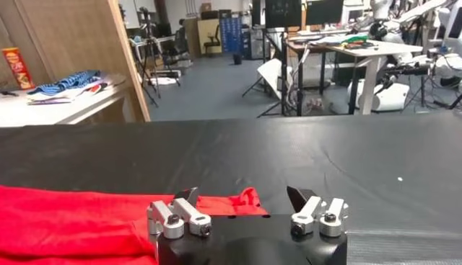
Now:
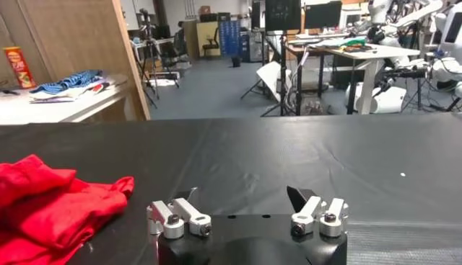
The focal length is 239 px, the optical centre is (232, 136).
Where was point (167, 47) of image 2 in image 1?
[169, 45]
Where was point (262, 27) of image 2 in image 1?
[262, 24]
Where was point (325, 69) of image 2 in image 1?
[327, 66]
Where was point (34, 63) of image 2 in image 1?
[33, 63]
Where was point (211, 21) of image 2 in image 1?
[212, 18]
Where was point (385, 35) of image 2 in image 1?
[387, 31]
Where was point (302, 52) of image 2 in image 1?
[302, 50]
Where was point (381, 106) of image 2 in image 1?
[383, 103]
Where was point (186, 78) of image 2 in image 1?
[187, 76]
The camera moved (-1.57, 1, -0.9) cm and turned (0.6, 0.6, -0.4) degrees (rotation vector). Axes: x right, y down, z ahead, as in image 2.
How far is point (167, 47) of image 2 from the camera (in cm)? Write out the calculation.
Same point in image 1: (169, 45)
Lens distortion: small
Corrected for the turn = (169, 45) rotated by (-0.6, -0.6, 0.4) degrees = (167, 47)
Parallax in x = 167 - 167 = 0 px, too small to triangulate
Depth by eye ≈ 580.1 cm
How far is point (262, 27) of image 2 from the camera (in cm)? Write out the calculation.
Same point in image 1: (262, 24)
Lens distortion: small
Corrected for the turn = (262, 24) rotated by (-0.6, -0.6, 0.4) degrees = (260, 27)
Parallax in x = 260 - 262 = -2 px, too small to triangulate
Depth by eye ≈ 277.6 cm
